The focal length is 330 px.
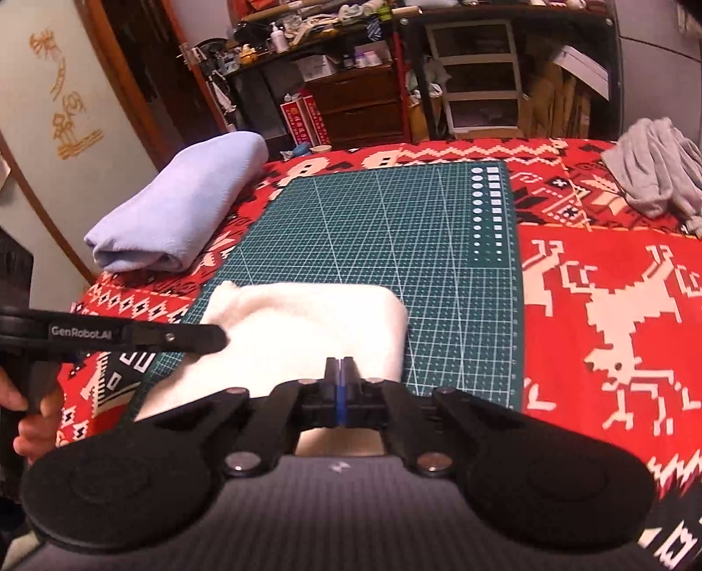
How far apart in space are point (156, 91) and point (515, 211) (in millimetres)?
2870

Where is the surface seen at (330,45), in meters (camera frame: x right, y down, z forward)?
(-0.045, -1.307, 1.404)

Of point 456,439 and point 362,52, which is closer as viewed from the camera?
point 456,439

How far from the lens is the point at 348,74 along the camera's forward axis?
140.2cm

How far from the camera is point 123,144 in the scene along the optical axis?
1.250 meters

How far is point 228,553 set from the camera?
0.106 feet

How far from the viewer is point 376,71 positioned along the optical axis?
133.6cm

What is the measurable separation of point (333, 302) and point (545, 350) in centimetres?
13.3

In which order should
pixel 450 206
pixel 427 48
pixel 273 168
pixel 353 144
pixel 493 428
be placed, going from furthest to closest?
pixel 353 144 > pixel 427 48 > pixel 273 168 > pixel 450 206 > pixel 493 428

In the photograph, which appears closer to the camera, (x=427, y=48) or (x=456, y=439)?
(x=456, y=439)

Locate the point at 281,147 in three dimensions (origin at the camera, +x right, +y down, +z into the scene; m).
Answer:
(-0.401, -0.985, 2.135)

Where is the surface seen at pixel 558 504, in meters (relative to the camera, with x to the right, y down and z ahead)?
(0.037, 0.036, 0.036)

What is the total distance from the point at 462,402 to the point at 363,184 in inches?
13.36

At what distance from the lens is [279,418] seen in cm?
7.4

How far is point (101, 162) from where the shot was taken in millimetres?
1157

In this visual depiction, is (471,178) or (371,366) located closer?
(371,366)

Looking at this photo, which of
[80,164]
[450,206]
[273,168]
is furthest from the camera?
[80,164]

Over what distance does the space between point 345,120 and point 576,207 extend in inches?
63.77

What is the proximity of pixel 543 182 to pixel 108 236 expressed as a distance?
52.7cm

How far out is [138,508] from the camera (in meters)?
0.036

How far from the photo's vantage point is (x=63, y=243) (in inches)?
40.49

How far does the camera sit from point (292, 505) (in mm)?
44

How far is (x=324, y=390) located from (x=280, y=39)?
6.298ft
